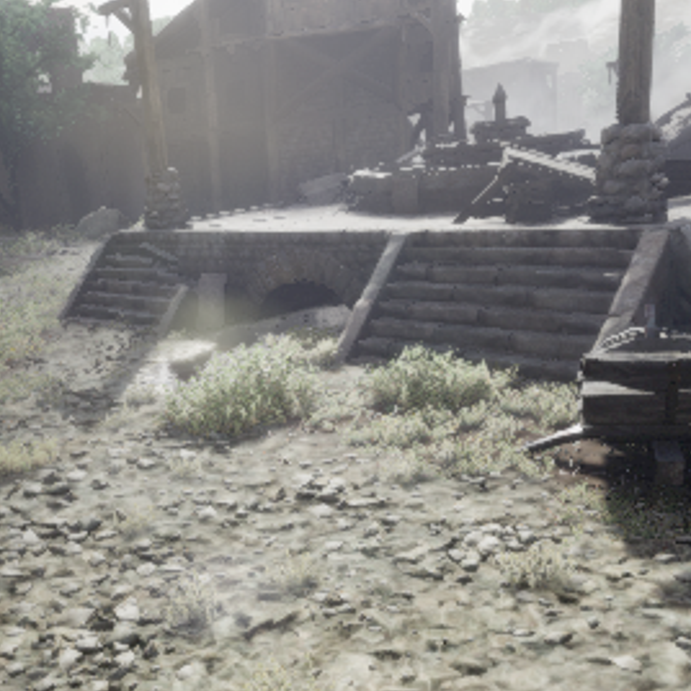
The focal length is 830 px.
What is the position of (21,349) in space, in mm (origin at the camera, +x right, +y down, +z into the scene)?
(-5824, 56, 14188)

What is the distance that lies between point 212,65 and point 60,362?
2145cm

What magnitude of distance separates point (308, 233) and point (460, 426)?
605 cm

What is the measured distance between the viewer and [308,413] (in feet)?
31.8

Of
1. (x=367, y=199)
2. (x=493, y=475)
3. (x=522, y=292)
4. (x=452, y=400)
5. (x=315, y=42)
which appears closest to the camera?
(x=493, y=475)

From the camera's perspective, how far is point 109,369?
41.2 feet

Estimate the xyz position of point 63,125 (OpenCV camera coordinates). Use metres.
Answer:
(-13.09, -10.06, 37.72)

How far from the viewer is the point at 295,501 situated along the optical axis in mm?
7286

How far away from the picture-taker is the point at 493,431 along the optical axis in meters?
8.66

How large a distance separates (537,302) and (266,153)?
2452cm

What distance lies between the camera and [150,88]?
57.1 ft

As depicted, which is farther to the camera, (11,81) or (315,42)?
(11,81)

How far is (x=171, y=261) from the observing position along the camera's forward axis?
54.5 feet

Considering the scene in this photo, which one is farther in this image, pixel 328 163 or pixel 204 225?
pixel 328 163

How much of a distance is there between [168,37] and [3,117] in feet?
26.2

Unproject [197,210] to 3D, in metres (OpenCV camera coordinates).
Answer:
(-6.83, -5.99, 37.41)

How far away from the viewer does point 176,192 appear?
1794cm

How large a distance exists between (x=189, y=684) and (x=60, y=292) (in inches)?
691

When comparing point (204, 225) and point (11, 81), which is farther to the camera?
point (11, 81)

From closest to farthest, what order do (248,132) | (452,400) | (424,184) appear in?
1. (452,400)
2. (424,184)
3. (248,132)

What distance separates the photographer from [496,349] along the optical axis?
1091 centimetres

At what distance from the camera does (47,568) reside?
625 cm

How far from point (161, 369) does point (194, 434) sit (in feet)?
11.3
